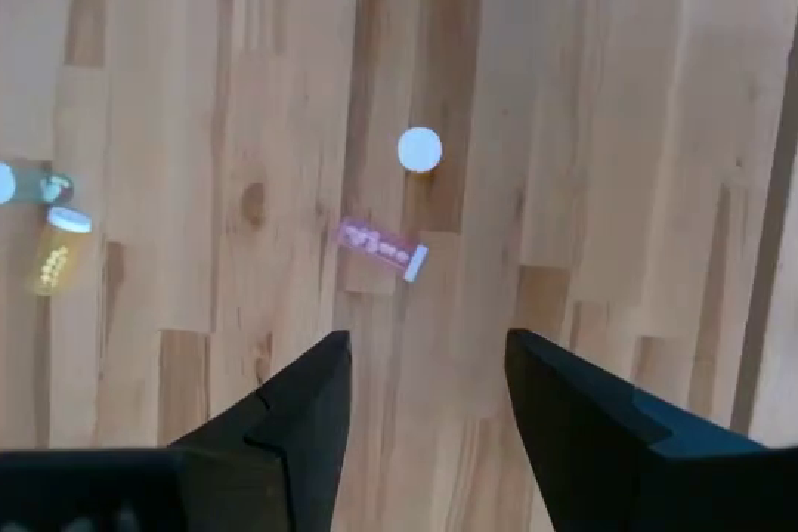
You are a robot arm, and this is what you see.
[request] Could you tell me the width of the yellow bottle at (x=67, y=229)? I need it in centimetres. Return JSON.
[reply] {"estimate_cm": 3.1}
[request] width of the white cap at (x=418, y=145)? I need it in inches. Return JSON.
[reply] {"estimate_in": 1.0}
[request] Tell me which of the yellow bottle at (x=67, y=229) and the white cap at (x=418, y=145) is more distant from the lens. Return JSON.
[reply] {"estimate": "yellow bottle"}
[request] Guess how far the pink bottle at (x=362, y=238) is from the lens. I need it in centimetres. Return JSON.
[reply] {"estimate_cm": 34.8}
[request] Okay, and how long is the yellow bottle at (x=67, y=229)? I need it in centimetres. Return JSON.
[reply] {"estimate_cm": 7.0}
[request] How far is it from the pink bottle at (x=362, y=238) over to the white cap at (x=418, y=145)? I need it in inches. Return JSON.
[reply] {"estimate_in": 3.6}
